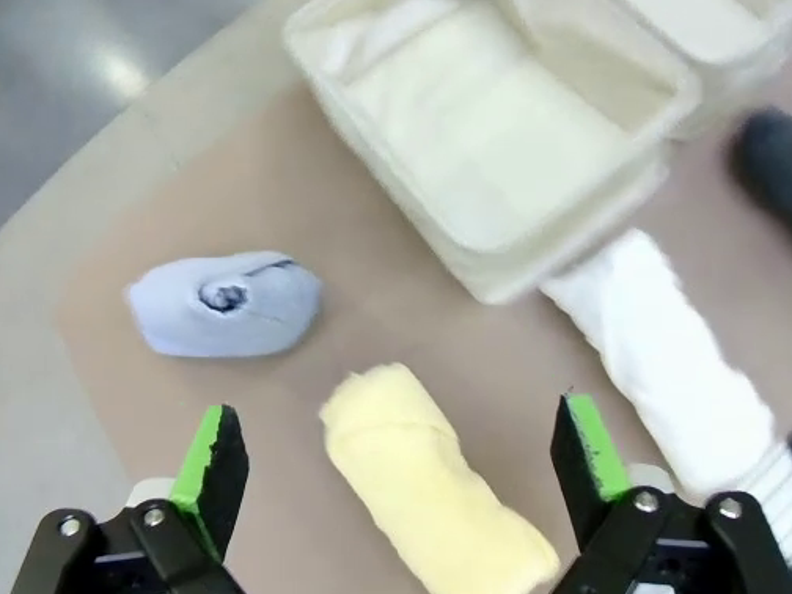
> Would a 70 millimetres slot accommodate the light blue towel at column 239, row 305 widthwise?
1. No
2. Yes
1
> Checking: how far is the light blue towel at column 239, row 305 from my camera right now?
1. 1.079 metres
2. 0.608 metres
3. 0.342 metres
3
